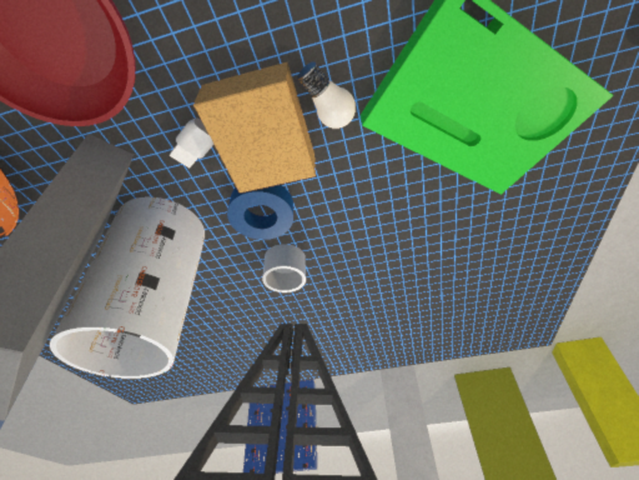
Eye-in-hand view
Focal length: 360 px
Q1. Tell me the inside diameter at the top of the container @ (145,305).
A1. 0.08 m

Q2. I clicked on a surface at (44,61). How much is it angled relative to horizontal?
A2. 0°

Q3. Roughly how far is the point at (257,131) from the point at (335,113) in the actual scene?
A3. 0.06 m

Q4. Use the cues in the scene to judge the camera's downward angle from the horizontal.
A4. 43°

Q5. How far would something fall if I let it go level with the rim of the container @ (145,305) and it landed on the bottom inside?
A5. 0.14 m

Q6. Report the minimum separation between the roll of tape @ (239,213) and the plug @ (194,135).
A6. 0.04 m

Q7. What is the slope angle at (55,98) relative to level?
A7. 50°

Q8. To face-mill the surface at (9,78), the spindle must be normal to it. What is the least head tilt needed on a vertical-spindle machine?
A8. 53°

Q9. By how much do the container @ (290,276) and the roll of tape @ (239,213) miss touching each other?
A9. 0.03 m

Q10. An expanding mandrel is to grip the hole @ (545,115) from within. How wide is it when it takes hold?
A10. 0.04 m

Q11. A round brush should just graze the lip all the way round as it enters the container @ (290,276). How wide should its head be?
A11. 0.04 m

